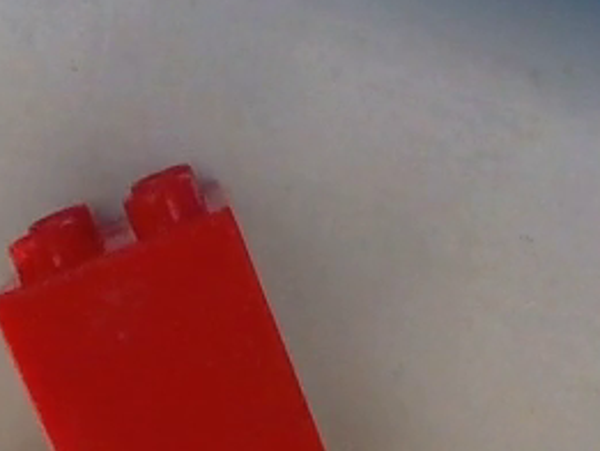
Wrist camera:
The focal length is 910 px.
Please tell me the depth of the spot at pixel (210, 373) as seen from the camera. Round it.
11 centimeters
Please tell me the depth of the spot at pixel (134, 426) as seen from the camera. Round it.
11 centimeters
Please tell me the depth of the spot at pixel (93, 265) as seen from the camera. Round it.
11 centimeters
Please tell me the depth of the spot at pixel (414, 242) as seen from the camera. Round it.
14 centimeters
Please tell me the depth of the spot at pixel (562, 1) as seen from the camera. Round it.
14 centimeters
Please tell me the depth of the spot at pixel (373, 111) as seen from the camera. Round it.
14 centimeters
